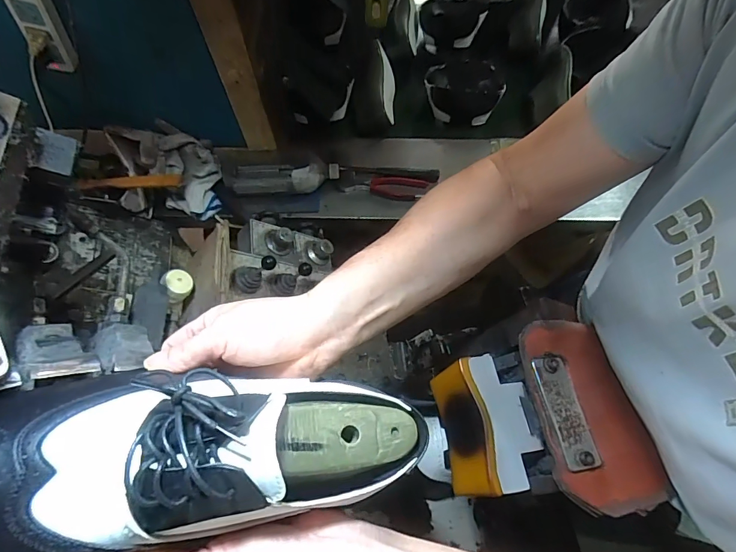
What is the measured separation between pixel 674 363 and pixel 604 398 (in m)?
0.070

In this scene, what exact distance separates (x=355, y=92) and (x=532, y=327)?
32.09 inches

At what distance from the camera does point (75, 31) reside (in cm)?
61.5

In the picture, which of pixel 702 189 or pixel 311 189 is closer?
pixel 702 189

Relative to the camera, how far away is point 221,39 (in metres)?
0.655

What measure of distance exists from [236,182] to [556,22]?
109.4cm

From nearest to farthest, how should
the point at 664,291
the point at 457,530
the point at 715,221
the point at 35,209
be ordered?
the point at 715,221
the point at 664,291
the point at 35,209
the point at 457,530

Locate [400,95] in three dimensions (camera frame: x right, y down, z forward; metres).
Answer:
(0.080, -0.452, 1.021)

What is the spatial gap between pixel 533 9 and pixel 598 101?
1065 mm

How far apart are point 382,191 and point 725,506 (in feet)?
2.414

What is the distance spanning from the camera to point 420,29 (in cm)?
114.0

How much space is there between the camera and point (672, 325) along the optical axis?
10.72 inches

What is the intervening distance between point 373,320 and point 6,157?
0.257 metres

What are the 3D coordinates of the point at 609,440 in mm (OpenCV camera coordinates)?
(186, 127, 315)

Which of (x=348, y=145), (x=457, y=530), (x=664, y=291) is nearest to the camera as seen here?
(x=664, y=291)

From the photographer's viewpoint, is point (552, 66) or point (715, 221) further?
point (552, 66)

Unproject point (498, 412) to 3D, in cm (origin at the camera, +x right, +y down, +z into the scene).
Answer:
(10.3, 10.7, 32.1)

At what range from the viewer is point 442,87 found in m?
1.001

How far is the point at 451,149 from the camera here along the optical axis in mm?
963

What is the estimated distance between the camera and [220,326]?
277 mm

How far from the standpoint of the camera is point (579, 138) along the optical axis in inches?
11.96

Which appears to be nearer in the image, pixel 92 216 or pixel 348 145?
pixel 92 216

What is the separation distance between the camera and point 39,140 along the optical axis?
0.309 meters
